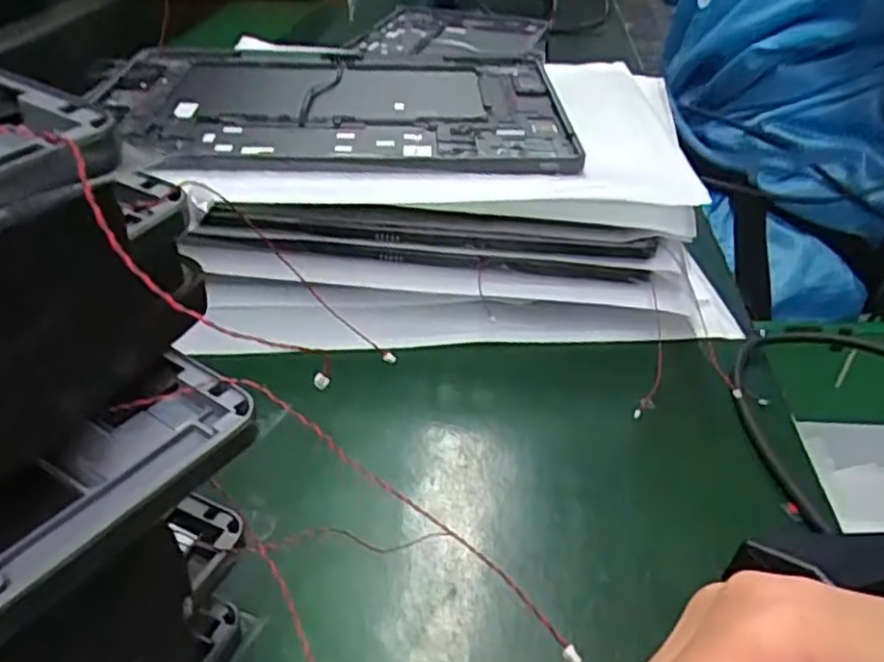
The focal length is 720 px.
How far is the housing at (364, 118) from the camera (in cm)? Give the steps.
Edges: (98, 105), (567, 121)
Physical span ≈ 27.1 cm
Span in the image = √((567 - 98)² + (121 - 105)²) = 469 px
Depth = focal length × physical span / span in the image = 720 × 27.1 / 469 = 41.6 cm
